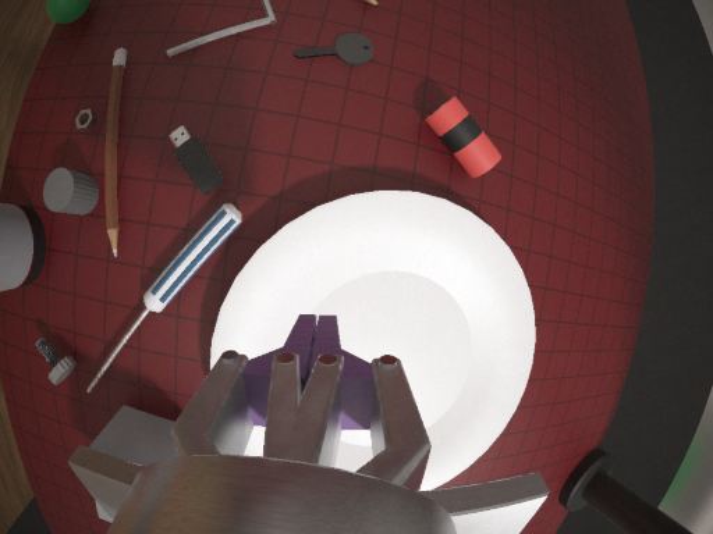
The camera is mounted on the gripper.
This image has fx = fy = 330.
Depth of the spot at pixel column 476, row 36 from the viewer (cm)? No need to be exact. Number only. 21
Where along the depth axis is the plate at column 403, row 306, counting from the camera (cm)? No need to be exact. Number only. 20
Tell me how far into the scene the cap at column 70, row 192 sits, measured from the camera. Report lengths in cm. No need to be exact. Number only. 13
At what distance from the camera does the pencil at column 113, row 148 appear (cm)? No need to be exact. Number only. 15
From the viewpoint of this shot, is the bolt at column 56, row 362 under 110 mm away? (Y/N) N
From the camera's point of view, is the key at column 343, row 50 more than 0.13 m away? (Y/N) Y
